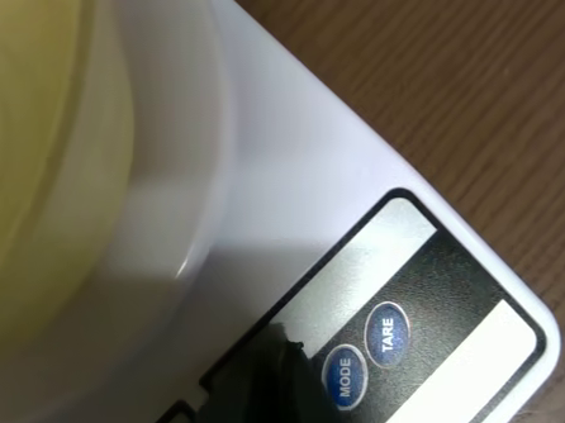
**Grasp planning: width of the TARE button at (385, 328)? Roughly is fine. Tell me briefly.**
The TARE button at (385, 328) is roughly 1cm across.

